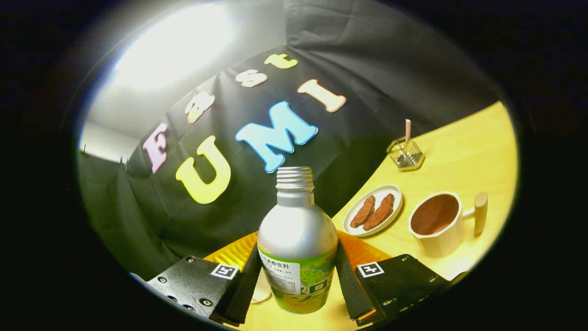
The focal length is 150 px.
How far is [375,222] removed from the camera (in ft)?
0.917

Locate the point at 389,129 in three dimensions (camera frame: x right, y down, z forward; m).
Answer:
(0.546, -0.289, 0.755)

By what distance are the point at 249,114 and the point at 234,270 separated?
81.1 cm

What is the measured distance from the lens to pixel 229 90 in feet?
2.515

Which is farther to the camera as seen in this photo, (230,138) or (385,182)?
(230,138)

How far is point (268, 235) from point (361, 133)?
2.565ft

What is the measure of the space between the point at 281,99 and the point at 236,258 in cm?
85.6

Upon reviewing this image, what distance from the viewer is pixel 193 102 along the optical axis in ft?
2.445

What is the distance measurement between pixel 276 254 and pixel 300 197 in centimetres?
4.8

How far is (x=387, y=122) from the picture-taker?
0.767 meters

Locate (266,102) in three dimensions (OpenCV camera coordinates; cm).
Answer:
(-17.9, -44.1, 74.6)

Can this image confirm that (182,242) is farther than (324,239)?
Yes

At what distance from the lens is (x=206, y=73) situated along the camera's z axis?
2.716ft

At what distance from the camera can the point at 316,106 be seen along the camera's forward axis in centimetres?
75.5

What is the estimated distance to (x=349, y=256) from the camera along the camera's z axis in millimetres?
85

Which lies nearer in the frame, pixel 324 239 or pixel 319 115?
pixel 324 239

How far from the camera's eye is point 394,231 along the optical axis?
9.04 inches

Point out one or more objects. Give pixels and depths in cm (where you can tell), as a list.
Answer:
- white cup (438, 225)
- table (464, 151)
- black cloth wall (359, 50)
- white oval plate (374, 209): 34.6 cm
- bottle (296, 243): 8.5 cm
- small wire holder (405, 155)
